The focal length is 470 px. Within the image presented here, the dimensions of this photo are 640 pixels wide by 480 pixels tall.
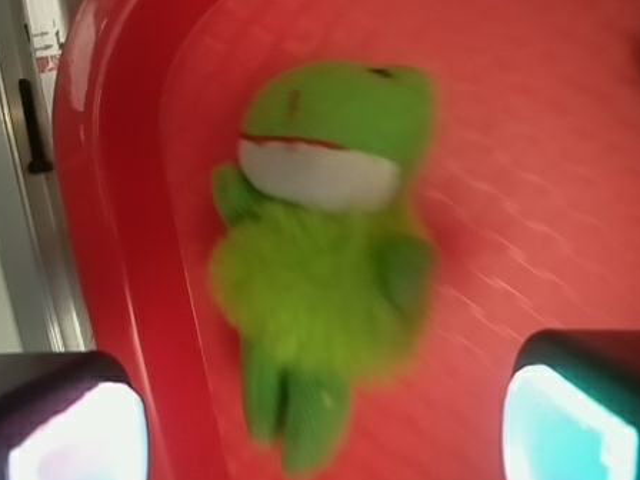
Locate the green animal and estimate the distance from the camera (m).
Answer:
(327, 262), 0.083 m

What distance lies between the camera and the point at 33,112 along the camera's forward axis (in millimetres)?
103

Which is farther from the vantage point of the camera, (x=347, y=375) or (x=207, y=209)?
(x=207, y=209)

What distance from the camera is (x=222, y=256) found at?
90 mm

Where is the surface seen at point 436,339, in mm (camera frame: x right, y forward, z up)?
(29, 121, -25)

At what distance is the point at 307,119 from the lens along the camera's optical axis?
0.08 m

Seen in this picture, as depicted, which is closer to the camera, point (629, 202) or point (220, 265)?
point (220, 265)

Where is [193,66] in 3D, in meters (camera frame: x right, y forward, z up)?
(-0.030, 0.108, 0.041)

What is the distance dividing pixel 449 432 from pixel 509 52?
0.10 m

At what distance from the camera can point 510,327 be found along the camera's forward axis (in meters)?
0.12

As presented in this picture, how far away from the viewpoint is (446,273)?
119 mm

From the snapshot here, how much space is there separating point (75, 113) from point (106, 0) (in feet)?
0.08

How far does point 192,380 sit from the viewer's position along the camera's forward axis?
11.7 cm

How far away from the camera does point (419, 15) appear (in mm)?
108

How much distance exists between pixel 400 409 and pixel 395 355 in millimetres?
43

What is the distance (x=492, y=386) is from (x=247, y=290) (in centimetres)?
7.4

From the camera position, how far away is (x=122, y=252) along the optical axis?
0.326 feet
